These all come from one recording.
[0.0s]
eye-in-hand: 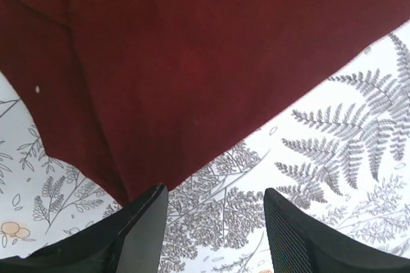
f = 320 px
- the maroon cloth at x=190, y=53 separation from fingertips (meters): 0.073
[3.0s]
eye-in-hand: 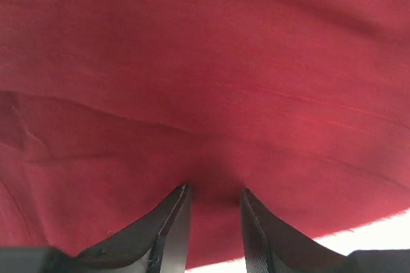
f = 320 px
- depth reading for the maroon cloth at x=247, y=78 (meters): 0.121
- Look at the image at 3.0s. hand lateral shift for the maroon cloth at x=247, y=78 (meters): right by 0.013
